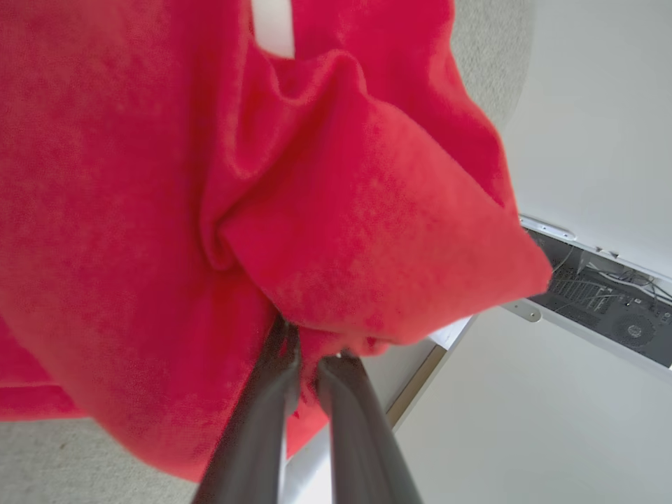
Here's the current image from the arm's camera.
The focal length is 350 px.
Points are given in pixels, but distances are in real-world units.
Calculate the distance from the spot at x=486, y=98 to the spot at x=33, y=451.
Estimated: 25.9 centimetres.
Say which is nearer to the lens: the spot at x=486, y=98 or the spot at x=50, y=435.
The spot at x=50, y=435 is nearer.
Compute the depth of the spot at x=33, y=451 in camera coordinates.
It's about 9.8 centimetres away.
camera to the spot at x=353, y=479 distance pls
Roughly 5.6 centimetres.
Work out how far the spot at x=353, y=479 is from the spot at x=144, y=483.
The distance is about 13.5 centimetres.
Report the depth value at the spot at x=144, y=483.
13.9 centimetres from the camera.
